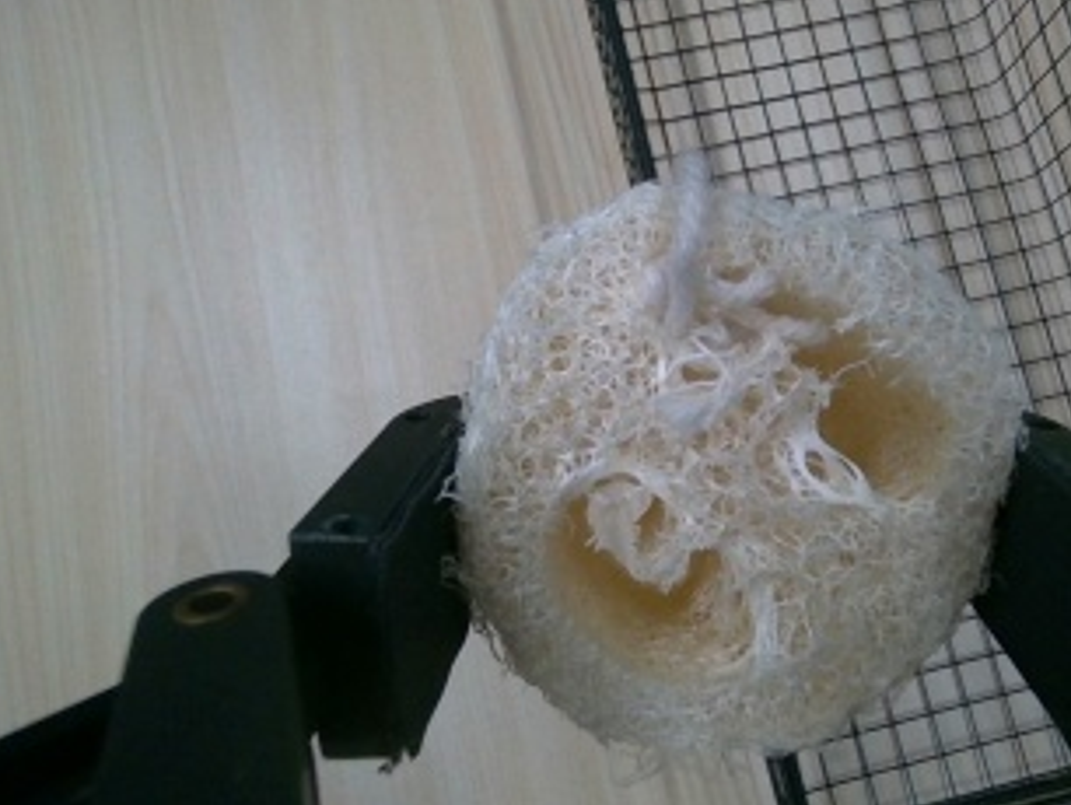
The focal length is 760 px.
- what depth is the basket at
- 282 millimeters.
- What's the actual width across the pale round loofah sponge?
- 53 millimeters.
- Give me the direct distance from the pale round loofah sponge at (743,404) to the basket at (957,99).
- 263 millimeters.
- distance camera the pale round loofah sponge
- 68 millimeters.
